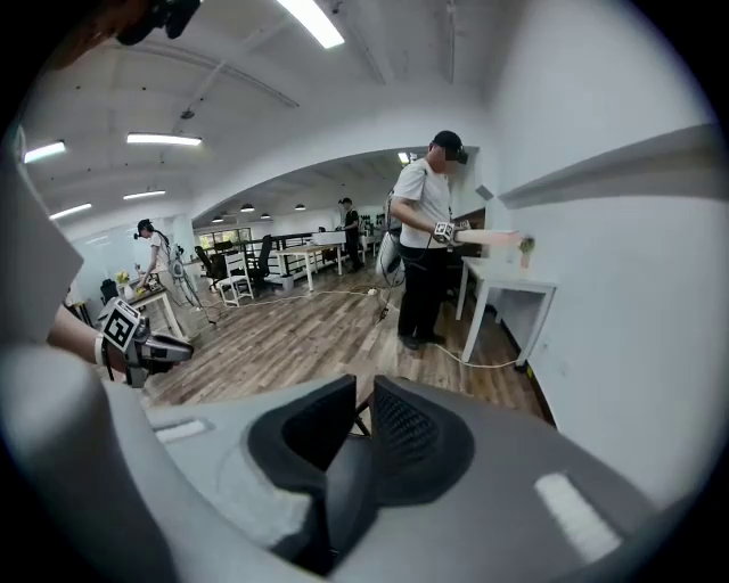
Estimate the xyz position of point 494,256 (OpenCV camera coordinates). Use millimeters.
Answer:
(1635, -433, 1870)

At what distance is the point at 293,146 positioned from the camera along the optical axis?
2366 millimetres

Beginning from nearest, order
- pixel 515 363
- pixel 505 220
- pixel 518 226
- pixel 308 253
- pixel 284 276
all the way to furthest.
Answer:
pixel 515 363
pixel 518 226
pixel 505 220
pixel 308 253
pixel 284 276

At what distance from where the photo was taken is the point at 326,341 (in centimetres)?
173.2

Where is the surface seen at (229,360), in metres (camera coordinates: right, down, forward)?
(-1.386, 0.706, 1.400)

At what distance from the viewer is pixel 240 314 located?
2286 mm

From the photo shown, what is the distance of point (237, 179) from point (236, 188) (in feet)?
0.71

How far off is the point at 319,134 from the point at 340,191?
7.757 ft

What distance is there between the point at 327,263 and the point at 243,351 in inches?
148.66

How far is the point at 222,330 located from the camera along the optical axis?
1.88 meters

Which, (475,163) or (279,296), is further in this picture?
(279,296)

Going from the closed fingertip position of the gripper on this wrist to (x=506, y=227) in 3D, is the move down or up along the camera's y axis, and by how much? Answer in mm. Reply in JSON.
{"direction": "up", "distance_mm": 833}

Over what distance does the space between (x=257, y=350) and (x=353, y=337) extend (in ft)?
3.38

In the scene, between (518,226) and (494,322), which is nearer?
(518,226)

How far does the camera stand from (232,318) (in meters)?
2.19

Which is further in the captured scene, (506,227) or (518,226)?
(506,227)

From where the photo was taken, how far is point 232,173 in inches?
116.77

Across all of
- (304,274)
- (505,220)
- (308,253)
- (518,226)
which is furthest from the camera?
(304,274)

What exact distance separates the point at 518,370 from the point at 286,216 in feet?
21.55

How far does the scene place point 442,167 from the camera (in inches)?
37.95

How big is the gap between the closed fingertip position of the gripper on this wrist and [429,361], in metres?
1.50

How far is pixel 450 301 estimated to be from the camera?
2.37 m

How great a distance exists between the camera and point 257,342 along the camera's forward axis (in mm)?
1705

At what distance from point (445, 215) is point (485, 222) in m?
1.60

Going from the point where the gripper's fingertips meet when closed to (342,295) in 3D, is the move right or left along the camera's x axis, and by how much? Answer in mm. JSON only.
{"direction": "left", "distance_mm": 404}

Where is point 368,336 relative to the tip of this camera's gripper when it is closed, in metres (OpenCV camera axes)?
(0.029, 0.434, 1.683)

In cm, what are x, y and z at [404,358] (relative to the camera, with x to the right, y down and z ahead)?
(34.0, 59.6, 144.2)
